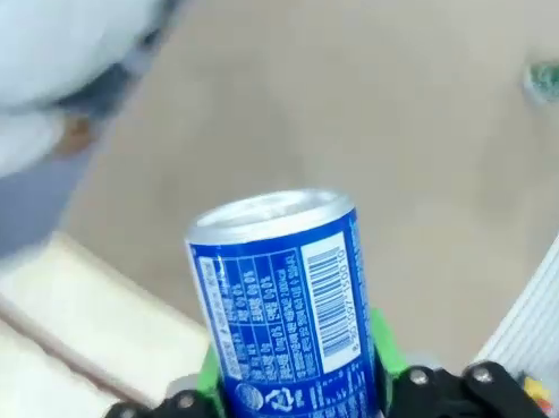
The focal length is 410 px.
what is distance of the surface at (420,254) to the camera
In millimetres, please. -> 502
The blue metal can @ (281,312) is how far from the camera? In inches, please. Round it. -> 4
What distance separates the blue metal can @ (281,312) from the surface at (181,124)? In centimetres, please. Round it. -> 39
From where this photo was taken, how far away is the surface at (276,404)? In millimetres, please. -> 107
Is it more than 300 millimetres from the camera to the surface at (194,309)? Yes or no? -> Yes.
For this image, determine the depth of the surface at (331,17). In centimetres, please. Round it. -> 44
